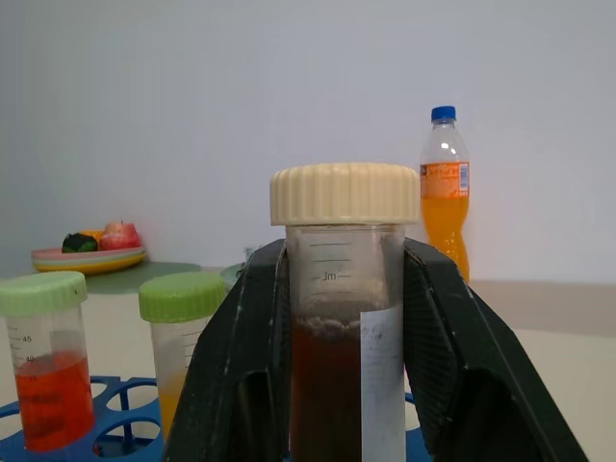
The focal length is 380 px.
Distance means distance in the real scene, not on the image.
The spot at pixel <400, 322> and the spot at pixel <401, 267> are 1.3 cm apart.
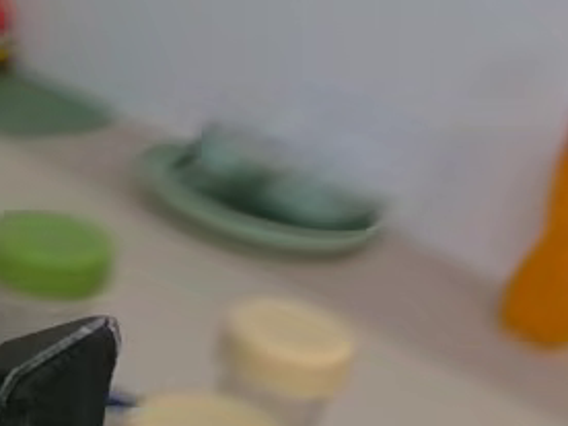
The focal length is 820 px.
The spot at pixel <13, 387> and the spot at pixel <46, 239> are 15.2 cm apart.
